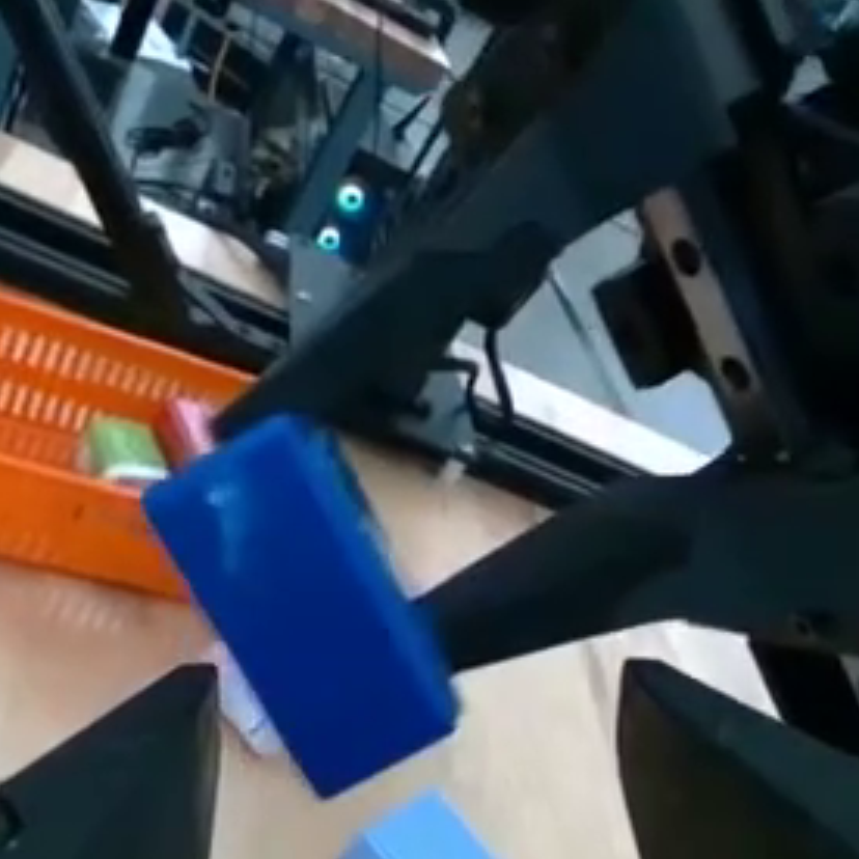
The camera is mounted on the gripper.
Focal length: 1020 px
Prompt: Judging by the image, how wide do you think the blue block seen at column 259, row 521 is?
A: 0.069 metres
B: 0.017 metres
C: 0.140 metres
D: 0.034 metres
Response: B

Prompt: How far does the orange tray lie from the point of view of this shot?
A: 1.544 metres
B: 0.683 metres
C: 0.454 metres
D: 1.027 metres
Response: C

